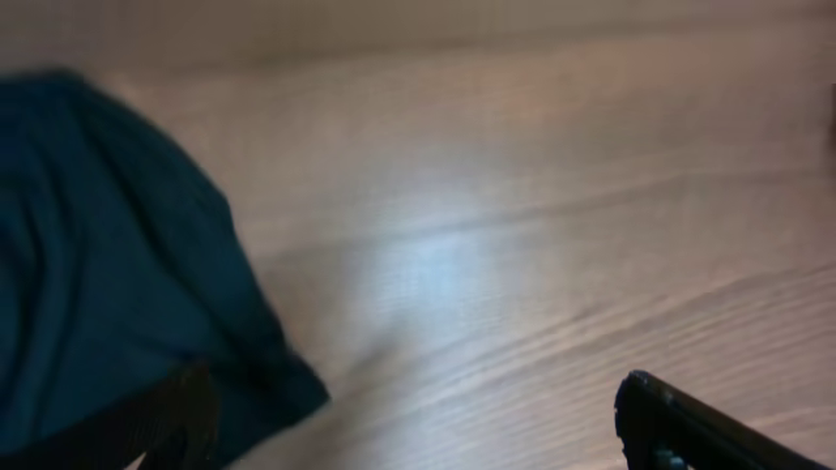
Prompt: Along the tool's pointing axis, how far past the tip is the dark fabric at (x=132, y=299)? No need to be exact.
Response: approx. 18 cm

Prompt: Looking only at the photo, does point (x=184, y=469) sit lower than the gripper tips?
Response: yes

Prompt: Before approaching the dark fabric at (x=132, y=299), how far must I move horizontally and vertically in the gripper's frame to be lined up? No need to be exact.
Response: left: 21 cm, then down: 10 cm

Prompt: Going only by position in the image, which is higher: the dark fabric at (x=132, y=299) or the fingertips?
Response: the dark fabric at (x=132, y=299)

